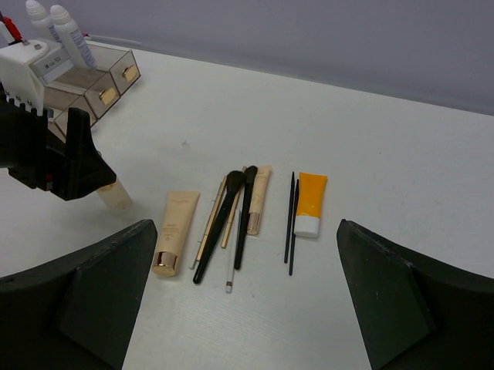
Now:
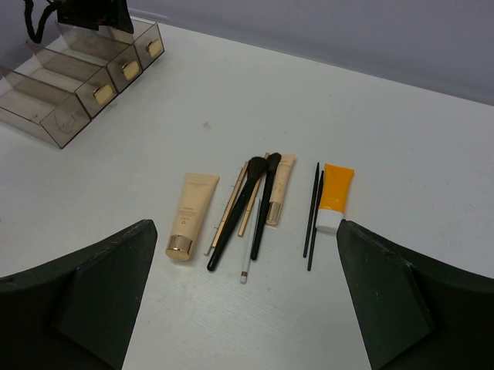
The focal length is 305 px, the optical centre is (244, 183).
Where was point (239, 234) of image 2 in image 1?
[222, 246]
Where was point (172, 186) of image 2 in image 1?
[155, 205]
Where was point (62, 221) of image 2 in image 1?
[48, 248]
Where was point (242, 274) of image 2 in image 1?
[227, 283]
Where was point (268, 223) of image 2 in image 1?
[249, 233]
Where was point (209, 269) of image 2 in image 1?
[195, 282]
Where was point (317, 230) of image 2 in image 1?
[296, 236]
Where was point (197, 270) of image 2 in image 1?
[183, 284]
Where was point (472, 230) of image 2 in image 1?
[438, 223]
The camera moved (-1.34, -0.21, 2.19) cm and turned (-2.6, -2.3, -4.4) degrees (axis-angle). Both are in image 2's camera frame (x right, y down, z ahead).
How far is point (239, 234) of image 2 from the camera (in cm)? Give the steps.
Same point in image 1: (222, 246)
Lens distortion: small
Without the rotation = (222, 246) rotated by (2.6, 2.3, 4.4) degrees = (230, 230)
Parallax in x = 230 − 239 = -9 px, too small to triangulate
Estimated depth ≈ 41.9 cm
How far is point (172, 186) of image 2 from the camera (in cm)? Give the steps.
Same point in image 1: (155, 205)
Lens distortion: small
Without the rotation = (155, 205) rotated by (2.6, 2.3, 4.4) degrees = (167, 185)
Parallax in x = 167 − 172 = -5 px, too small to triangulate
Estimated depth ≈ 47.2 cm
